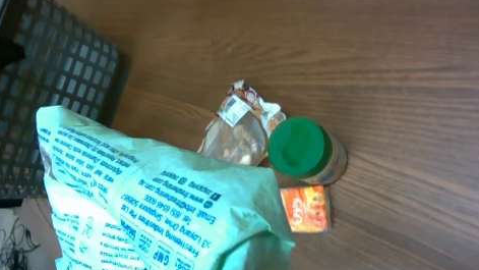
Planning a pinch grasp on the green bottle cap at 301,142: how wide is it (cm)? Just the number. 6.6
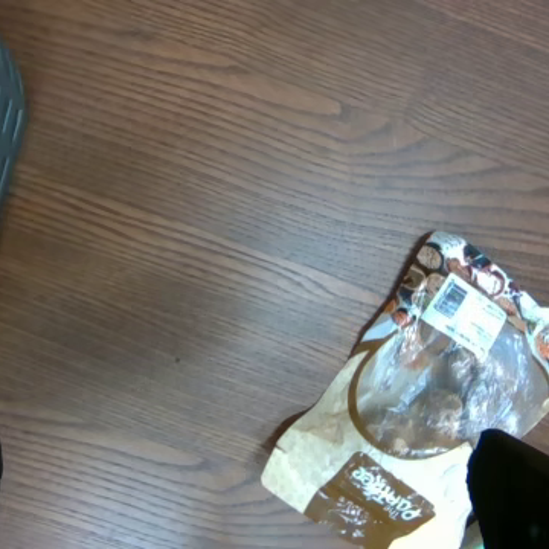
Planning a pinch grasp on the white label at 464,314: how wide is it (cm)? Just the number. 5.0
